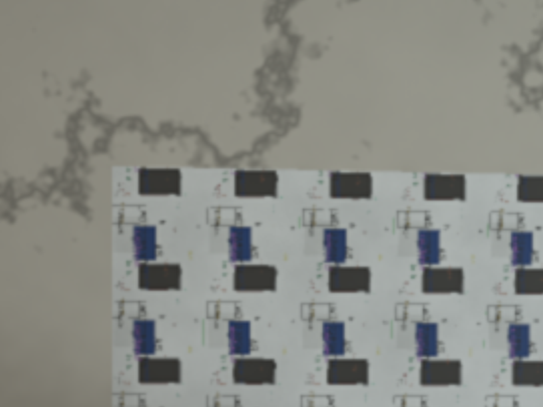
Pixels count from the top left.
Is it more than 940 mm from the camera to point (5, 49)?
No.
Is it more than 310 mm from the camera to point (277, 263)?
Yes.
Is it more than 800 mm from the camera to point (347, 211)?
No.
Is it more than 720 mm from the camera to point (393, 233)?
No.
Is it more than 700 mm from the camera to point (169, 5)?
No.
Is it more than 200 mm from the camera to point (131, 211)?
Yes.
